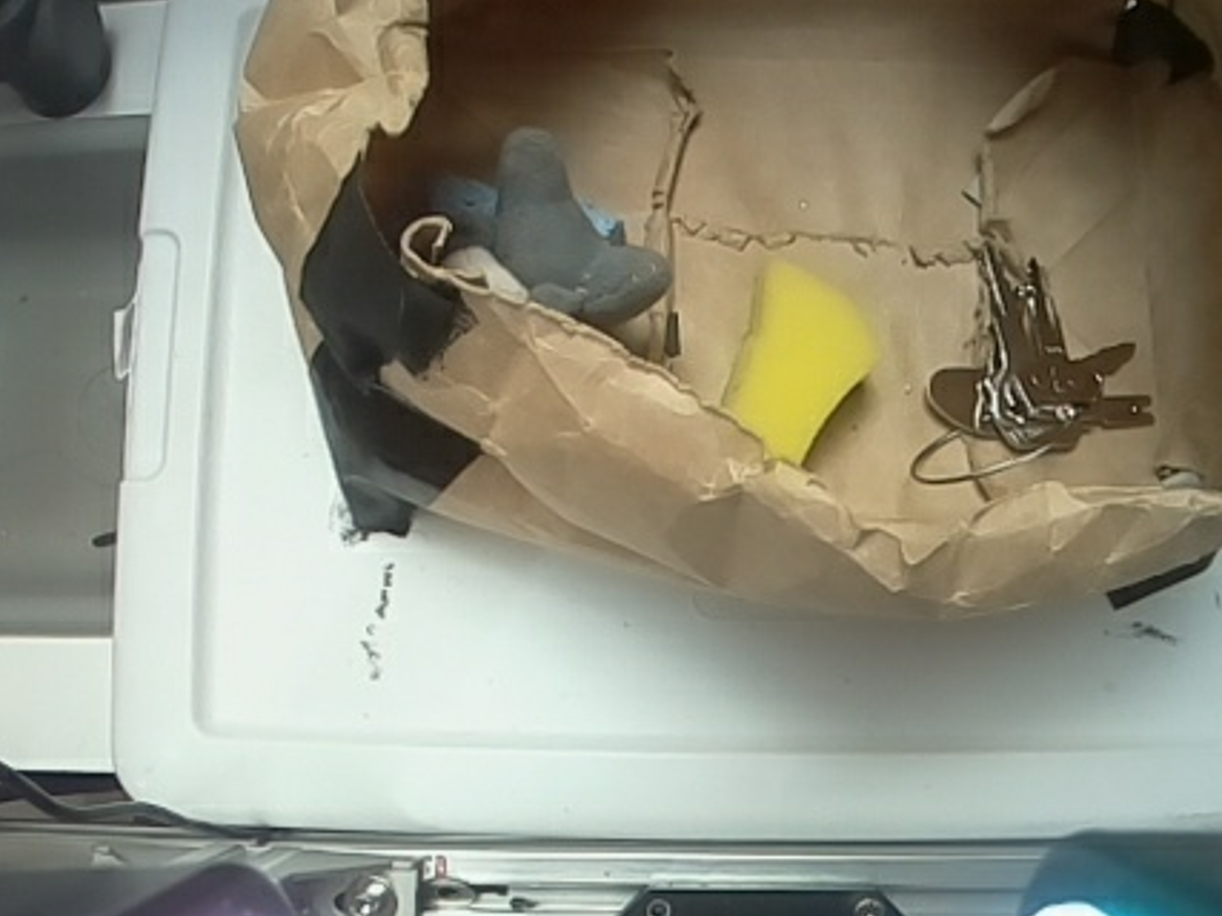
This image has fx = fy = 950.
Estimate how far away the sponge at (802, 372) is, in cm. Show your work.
True span: about 3.5 cm
Endpoints: (747, 335), (844, 400)
Span in pixels = sqrt((844 - 747)^2 + (400 - 335)^2) = 117 px
Depth = focal length * true span / span in pixels = 950 * 3.5 / 117 = 28.4 cm
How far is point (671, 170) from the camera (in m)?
0.302
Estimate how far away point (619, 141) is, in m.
0.307
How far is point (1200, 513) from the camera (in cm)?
17.7
